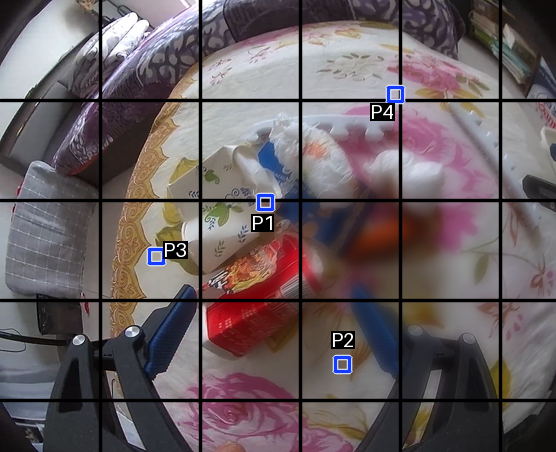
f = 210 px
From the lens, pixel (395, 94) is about 16.5 cm away.
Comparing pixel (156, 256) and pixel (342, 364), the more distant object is pixel (156, 256).
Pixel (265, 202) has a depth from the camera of 13.6 cm.
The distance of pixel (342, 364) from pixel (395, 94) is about 25.7 cm.
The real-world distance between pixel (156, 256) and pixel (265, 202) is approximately 15.8 cm.
